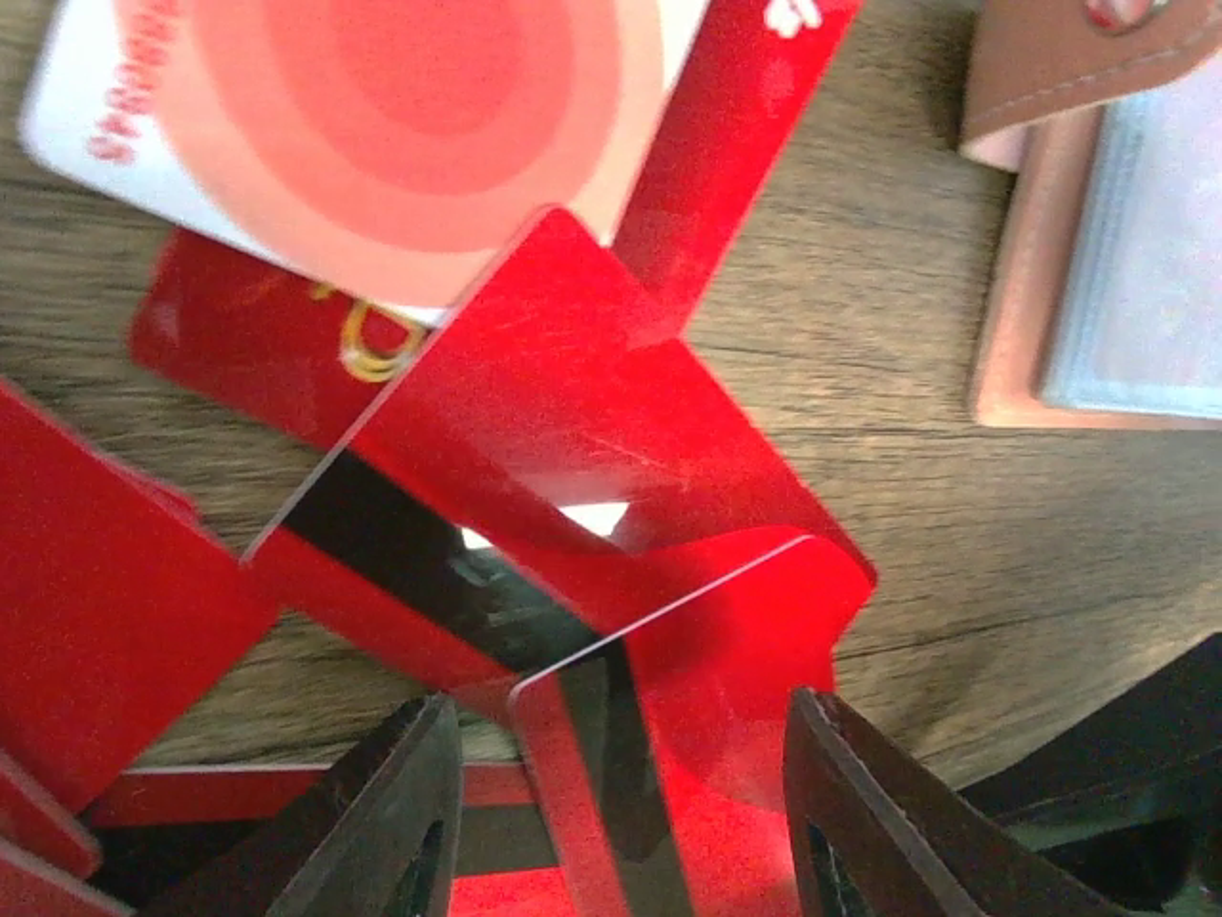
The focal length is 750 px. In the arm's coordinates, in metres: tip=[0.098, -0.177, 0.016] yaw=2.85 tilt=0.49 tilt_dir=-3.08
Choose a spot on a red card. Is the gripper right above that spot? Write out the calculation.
Red card: at (587, 449)
Where the gripper would land: (587, 694)
Gap right in the picture ≈ 0.001 m
Gap up in the picture ≈ 0.036 m
Picture right, in the arm's axes = (cos(yaw), sin(yaw)) = (cos(2.85), sin(2.85)) = (-0.958, 0.287)
Picture up, in the arm's axes = (-sin(yaw), cos(yaw)) = (-0.287, -0.958)
Move = gap right · picture right + gap up · picture up = 0.001 · (-0.958, 0.287) + 0.036 · (-0.287, -0.958) = (-0.011, -0.034) m
Target = tip + move = (0.098, -0.177) + (-0.011, -0.034) = (0.087, -0.211) m
Length of the move = √((-0.011)² + (-0.034)²) = 0.036 m
Lined up (within 0.02 m)? 0.036 ≥ 0.02, so no
